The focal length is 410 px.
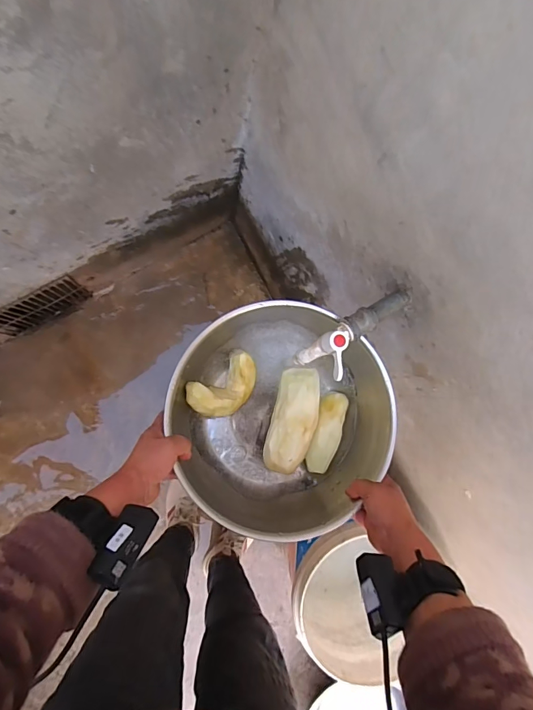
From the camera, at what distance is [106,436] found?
3.616 ft

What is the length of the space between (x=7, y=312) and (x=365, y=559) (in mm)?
894

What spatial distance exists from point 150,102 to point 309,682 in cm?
133.0

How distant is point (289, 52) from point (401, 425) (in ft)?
2.074

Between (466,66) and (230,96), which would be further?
(230,96)

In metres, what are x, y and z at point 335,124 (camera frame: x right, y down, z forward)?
(0.085, -0.286, 0.508)

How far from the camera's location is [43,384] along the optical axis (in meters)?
1.080

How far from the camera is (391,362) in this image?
27.62 inches

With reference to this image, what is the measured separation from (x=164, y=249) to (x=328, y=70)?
0.736m

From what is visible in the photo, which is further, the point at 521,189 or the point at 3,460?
the point at 3,460

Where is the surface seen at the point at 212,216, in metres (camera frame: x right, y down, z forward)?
(-0.134, -0.344, 1.015)

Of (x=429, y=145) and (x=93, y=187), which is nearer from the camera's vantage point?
(x=429, y=145)

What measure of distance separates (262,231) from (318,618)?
2.909 ft

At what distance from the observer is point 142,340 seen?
1143 millimetres

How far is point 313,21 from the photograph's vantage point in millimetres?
449

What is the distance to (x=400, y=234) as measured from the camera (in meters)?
0.499

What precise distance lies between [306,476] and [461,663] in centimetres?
30.9

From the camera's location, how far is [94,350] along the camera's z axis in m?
1.113

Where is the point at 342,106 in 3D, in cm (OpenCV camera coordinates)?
(8.8, -28.9, 47.6)

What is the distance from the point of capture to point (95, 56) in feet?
1.497

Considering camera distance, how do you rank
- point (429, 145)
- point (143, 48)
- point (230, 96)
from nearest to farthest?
point (429, 145) < point (143, 48) < point (230, 96)

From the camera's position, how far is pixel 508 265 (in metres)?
0.377

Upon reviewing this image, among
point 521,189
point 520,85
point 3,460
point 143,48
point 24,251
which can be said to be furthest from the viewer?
point 3,460
